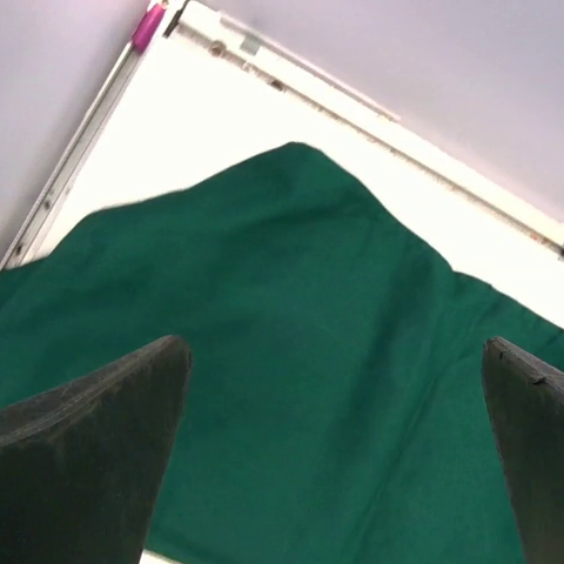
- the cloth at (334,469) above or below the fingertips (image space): below
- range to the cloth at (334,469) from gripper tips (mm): 265
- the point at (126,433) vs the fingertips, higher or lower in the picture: lower
